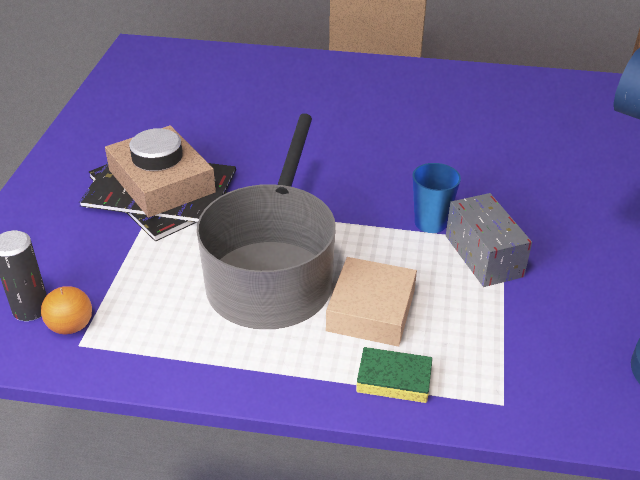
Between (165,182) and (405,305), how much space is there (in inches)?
17.71

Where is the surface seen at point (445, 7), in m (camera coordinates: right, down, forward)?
(0.629, -1.165, 4.049)

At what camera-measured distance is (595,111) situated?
1.64 metres

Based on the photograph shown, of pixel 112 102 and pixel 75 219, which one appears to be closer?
pixel 75 219

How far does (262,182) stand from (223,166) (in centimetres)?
7.5

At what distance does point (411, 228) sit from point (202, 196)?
356 millimetres

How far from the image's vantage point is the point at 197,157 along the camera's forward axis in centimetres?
136.9

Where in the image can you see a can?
(21, 276)

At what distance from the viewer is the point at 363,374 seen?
107.0cm

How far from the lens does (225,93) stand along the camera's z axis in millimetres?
1678

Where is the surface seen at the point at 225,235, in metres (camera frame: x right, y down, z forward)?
(-0.148, -0.007, 1.261)

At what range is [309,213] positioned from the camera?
1.25 m

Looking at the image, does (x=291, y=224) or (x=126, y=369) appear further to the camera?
(x=291, y=224)

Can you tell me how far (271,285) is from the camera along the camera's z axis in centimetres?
110.7

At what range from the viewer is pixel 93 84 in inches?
67.00

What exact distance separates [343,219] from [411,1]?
5.288 feet

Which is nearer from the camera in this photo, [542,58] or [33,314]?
[33,314]

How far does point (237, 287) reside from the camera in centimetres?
111.8
